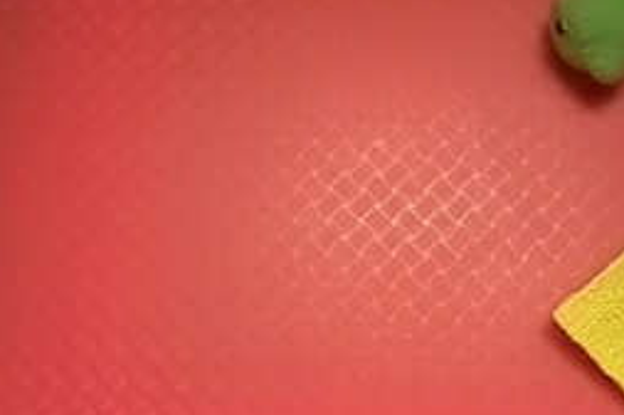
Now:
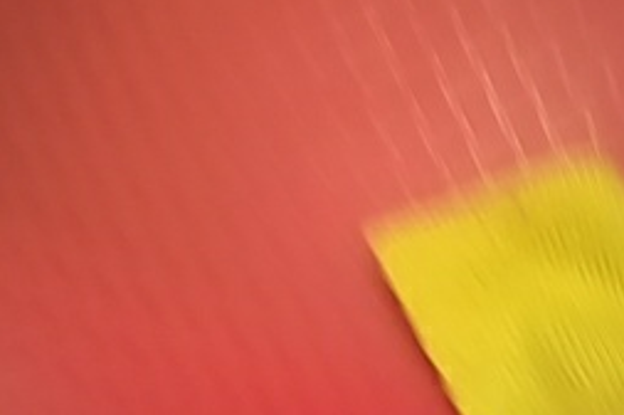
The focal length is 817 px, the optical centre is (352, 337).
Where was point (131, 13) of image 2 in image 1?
[330, 220]
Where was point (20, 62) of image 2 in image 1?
[267, 271]
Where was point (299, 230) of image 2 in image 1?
[481, 321]
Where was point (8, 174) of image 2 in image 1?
[282, 343]
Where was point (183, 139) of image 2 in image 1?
[390, 288]
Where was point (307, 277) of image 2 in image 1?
[496, 348]
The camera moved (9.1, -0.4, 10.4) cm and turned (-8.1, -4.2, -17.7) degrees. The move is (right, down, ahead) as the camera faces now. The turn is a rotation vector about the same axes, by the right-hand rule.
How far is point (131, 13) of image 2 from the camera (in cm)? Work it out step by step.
Match in image 1: (330, 220)
Lens distortion: small
Without the rotation = (330, 220) rotated by (8.1, 4.2, 17.7) degrees = (445, 108)
Disparity in x = 445 - 131 = 314 px
Pixels from centre = 445 - 352 = 93 px
Depth = (focal length * move right - pixels from centre * move ahead) / disparity = (817 * 9.1 - 93 * 10.4) / 314 = (7434.7 - 967.2) / 314 = 6467.5 / 314 = 20.6 cm
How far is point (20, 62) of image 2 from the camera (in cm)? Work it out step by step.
Match in image 1: (267, 271)
Lens distortion: too large to triangulate
Estimated depth ~ 20.5 cm
